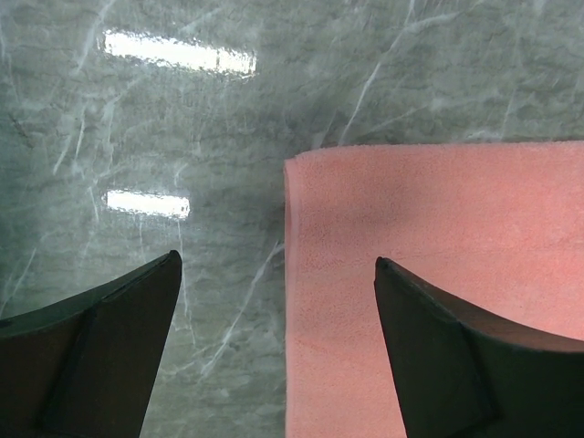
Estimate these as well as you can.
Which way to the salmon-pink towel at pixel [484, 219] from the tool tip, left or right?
right
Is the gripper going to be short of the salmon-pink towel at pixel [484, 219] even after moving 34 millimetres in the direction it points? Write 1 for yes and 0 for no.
1
